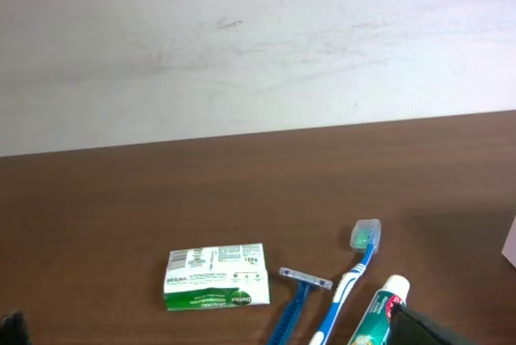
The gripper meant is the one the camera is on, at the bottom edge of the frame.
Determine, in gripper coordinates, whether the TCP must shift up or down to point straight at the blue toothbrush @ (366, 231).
down
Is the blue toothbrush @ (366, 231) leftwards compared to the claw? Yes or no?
No
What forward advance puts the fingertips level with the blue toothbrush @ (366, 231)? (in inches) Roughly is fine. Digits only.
9
